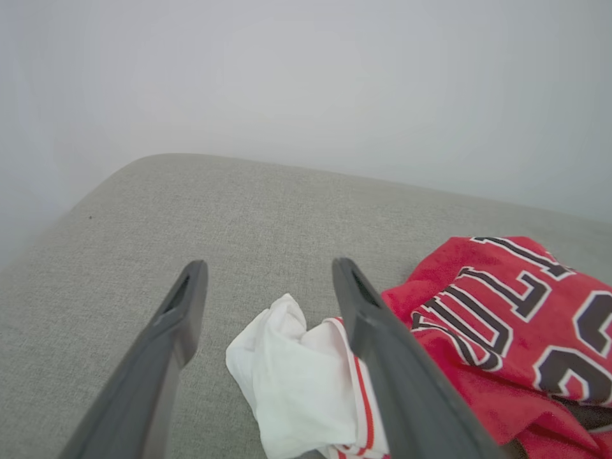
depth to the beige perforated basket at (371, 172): Not visible
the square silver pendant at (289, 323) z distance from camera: Not visible
